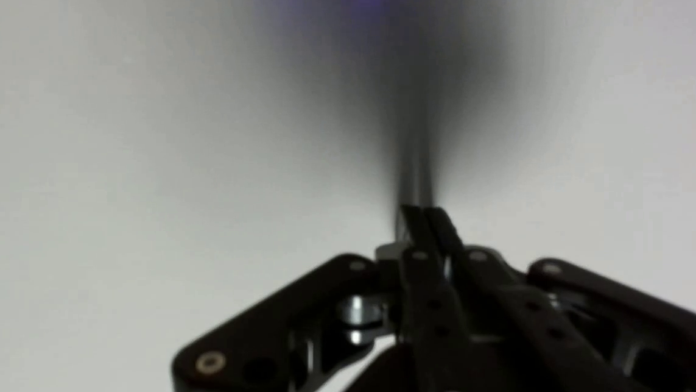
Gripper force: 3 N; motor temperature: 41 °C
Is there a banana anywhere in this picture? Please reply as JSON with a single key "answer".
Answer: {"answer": "no"}
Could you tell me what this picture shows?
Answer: A black mechanical gripper with its fingers together points at a plain, pale grey-white surface, with a blurry dark shadow and a hint of blue-purple at the top.
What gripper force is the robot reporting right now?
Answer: 3 N
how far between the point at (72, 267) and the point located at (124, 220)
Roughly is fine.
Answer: 41 millimeters.
